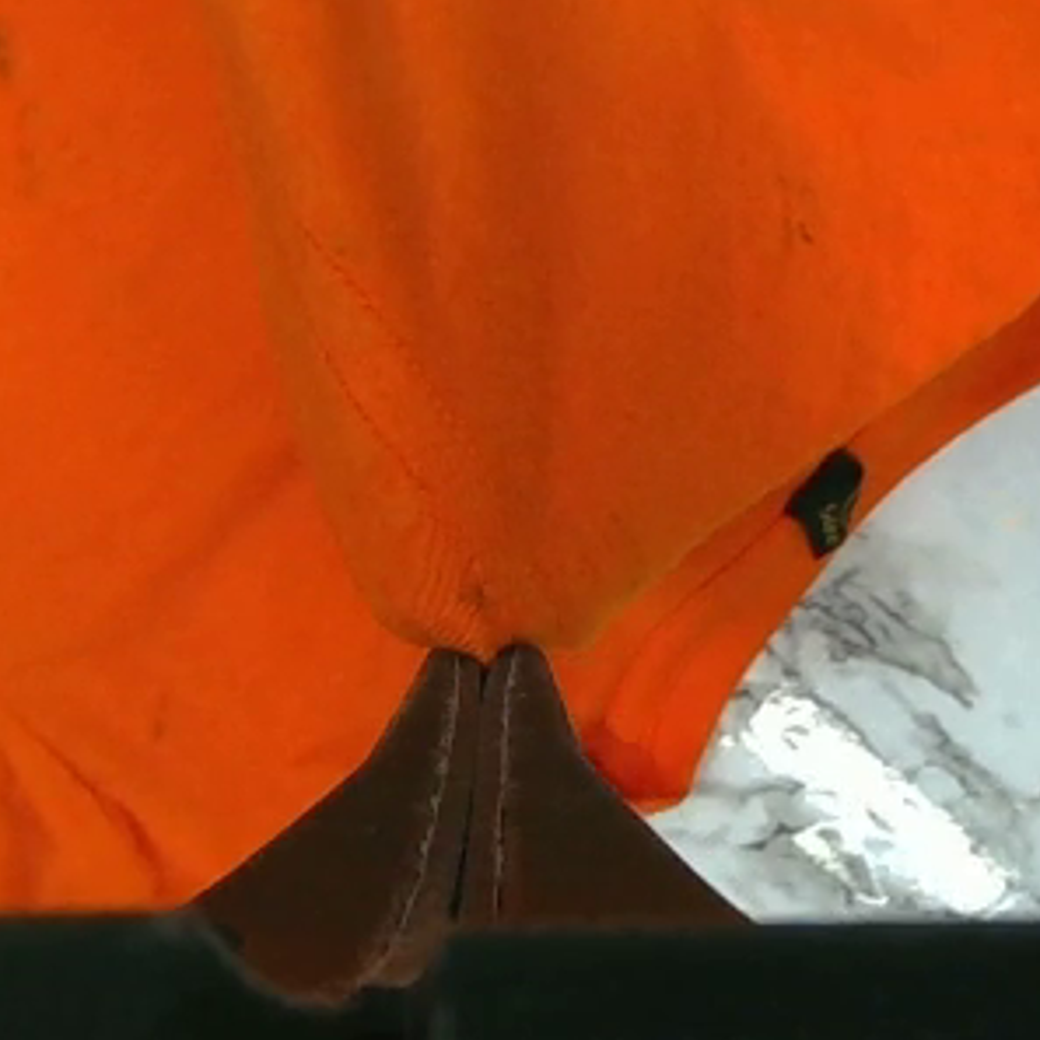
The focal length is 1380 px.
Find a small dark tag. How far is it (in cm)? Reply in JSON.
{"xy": [824, 505], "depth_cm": 27.0}
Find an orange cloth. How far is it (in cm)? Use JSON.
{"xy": [92, 288], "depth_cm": 31.1}
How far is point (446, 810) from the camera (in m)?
0.10
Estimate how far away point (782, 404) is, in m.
0.23
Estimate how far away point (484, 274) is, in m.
0.21
